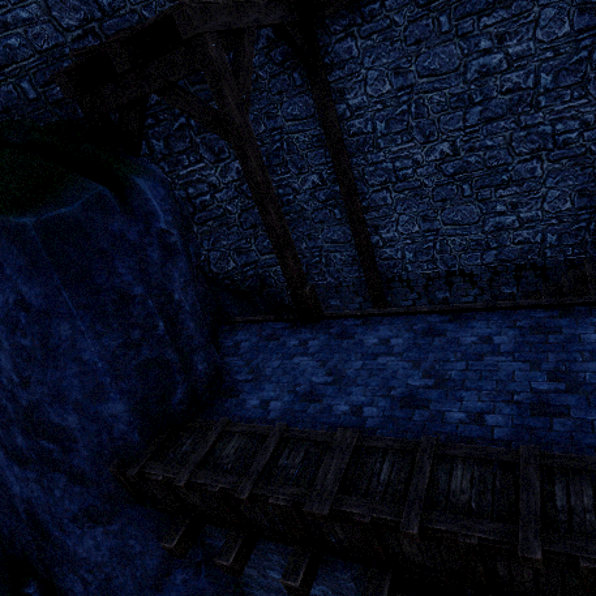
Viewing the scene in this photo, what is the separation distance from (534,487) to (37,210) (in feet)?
23.0

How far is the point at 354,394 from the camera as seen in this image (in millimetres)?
5744

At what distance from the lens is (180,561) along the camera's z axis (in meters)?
6.50

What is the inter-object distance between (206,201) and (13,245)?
413cm

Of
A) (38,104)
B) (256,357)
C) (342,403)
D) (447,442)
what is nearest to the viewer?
(447,442)

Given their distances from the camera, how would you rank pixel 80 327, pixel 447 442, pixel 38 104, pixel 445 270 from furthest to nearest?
pixel 445 270
pixel 38 104
pixel 80 327
pixel 447 442

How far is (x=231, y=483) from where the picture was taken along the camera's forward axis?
5040 mm

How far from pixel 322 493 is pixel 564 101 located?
7671 mm

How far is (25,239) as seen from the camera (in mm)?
6046

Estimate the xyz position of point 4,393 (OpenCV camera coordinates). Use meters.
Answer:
(-4.57, 1.52, 6.63)

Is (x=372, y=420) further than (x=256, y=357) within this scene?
No

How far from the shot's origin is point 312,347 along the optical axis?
7.13 m

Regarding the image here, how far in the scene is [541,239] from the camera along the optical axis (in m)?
8.66

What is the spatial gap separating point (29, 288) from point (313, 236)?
659 cm

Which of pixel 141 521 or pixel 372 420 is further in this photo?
pixel 141 521

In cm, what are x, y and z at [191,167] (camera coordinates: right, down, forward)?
(-223, -272, 910)

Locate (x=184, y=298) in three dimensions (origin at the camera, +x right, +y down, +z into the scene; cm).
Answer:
(-178, 3, 671)

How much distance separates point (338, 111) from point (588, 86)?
4513 mm

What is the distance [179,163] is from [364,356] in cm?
576

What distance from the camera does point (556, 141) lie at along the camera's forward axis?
7.70m

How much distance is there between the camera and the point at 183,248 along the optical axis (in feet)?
22.8

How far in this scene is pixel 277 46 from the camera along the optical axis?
888 cm

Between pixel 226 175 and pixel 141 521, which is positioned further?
pixel 226 175
